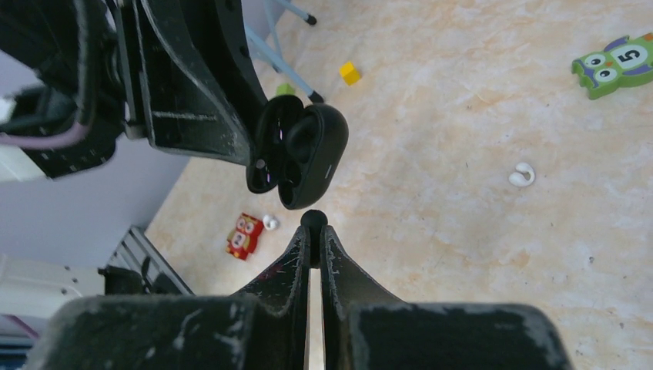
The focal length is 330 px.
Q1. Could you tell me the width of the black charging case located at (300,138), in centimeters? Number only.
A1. 4.9

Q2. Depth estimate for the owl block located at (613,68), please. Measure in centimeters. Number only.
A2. 34.6

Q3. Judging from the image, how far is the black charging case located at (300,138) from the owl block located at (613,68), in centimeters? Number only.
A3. 37.2

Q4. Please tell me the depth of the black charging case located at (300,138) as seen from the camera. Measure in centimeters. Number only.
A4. 17.4

